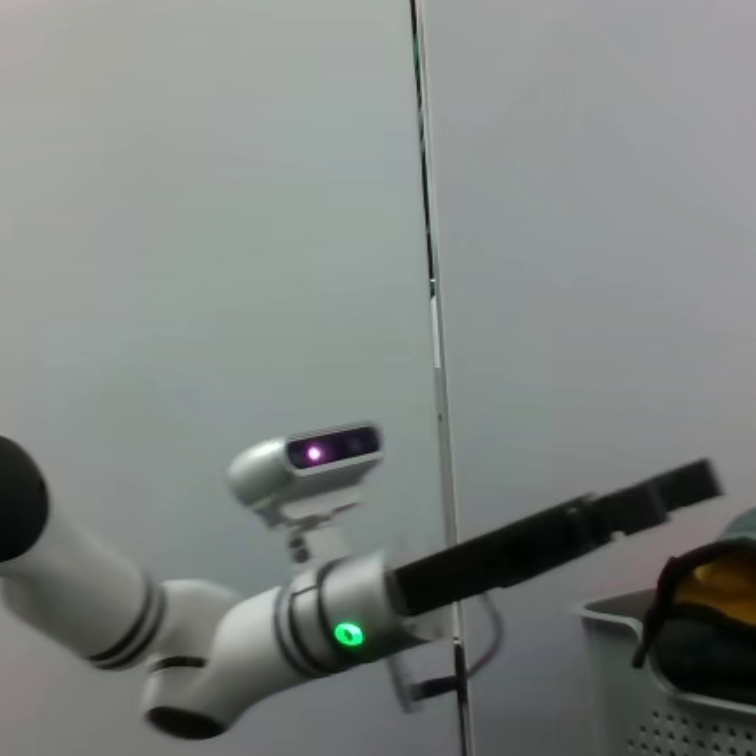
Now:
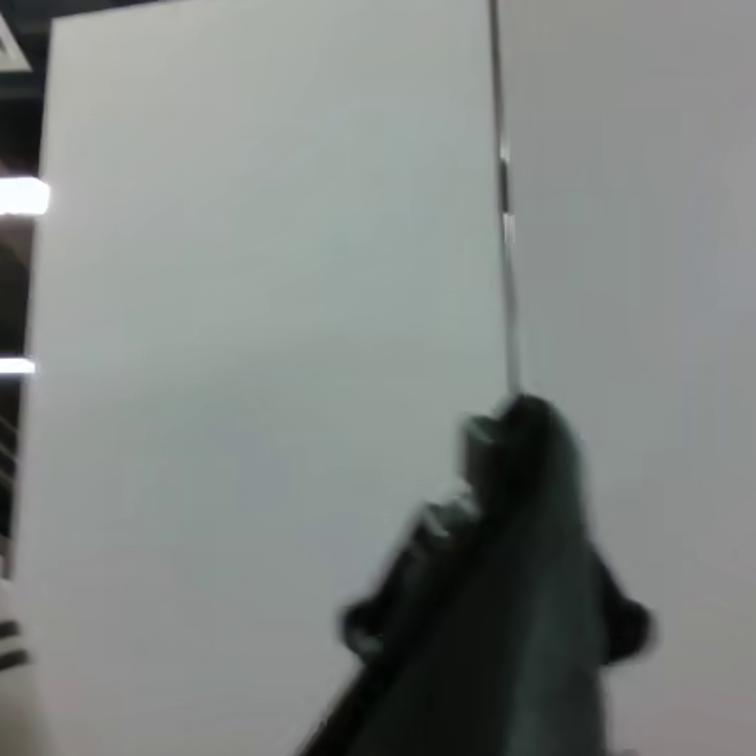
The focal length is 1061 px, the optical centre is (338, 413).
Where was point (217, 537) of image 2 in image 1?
[123, 165]
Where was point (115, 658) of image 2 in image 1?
[37, 288]
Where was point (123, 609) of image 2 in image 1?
[39, 241]
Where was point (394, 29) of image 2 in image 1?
out of view
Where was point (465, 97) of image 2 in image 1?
out of view
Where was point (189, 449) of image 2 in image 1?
[82, 75]
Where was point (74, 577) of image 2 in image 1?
out of view
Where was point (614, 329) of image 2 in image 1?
out of view
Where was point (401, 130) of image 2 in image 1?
out of view
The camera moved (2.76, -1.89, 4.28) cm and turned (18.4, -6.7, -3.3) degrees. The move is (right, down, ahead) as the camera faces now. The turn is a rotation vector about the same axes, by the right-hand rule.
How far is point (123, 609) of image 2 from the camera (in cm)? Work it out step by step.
In image 1: (39, 241)
Lens distortion: small
Without the rotation = (39, 241) rotated by (-18.4, 6.7, 3.3) degrees = (171, 572)
Shift in x = 171 - 123 = 48 px
Pixels from centre = 171 - 338 = -167 px
Depth = (focal length * move right - pixels from centre * move ahead) / shift = (1061 * 2.76 - (-167) * 4.28) / 48 = (2928.36 - (-714.76)) / 48 = 3643.12 / 48 = 75.9 cm
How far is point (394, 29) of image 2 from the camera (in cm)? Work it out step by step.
In image 1: out of view, so can't triangulate
Depth by eye ~ 81.6 cm
